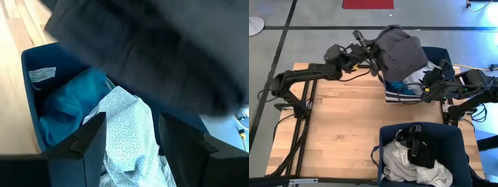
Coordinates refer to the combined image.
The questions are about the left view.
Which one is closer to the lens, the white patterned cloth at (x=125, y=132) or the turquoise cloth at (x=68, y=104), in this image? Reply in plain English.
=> The white patterned cloth, by the look of it.
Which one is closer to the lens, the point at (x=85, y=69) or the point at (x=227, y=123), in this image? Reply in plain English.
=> The point at (x=85, y=69), by the look of it.
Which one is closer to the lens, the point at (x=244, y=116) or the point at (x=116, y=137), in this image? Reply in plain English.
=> The point at (x=116, y=137), by the look of it.
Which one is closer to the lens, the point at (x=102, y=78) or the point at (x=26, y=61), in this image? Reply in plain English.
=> The point at (x=26, y=61), by the look of it.
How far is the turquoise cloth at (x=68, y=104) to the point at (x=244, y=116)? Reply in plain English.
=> Around 3122 millimeters.
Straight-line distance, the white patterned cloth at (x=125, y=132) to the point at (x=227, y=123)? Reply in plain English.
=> My estimate is 2794 millimeters.
